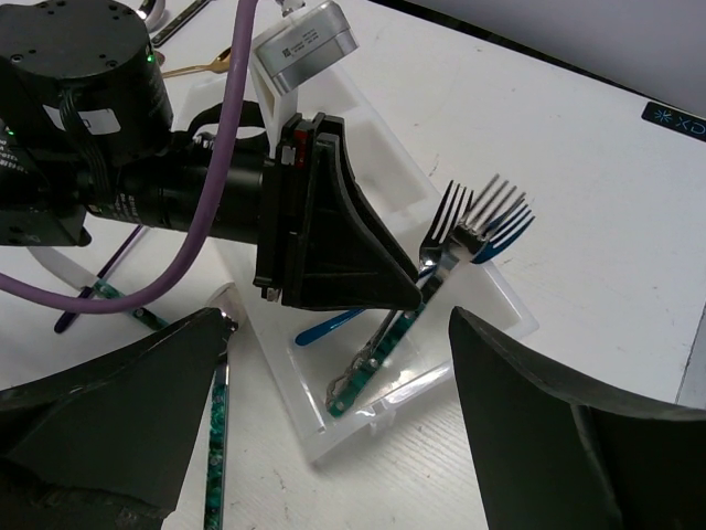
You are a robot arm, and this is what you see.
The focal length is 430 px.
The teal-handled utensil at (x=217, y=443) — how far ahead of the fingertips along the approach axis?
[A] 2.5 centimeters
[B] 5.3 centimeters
[A]
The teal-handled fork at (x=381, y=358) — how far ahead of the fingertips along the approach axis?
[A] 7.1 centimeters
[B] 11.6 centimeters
[A]
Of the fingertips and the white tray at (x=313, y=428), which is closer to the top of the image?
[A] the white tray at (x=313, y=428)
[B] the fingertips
[B]
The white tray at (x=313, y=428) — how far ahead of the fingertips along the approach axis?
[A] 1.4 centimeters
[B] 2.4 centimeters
[B]
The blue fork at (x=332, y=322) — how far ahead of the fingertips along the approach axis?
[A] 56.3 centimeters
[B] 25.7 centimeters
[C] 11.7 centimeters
[C]
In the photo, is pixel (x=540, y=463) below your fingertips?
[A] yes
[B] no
[A]
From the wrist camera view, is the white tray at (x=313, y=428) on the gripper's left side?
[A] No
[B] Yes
[B]
